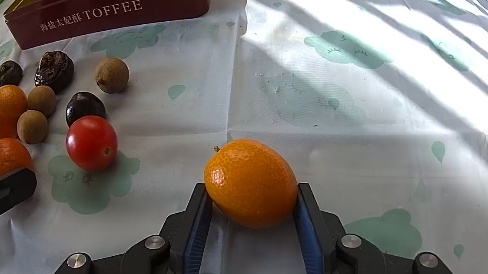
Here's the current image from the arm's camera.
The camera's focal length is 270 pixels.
I'm wondering whether the small oval kumquat is less wide than 20 millimetres. Answer: no
What's the distance to the small oval kumquat from the camera position? No need to be exact. Spell it out. Answer: one hundred two millimetres
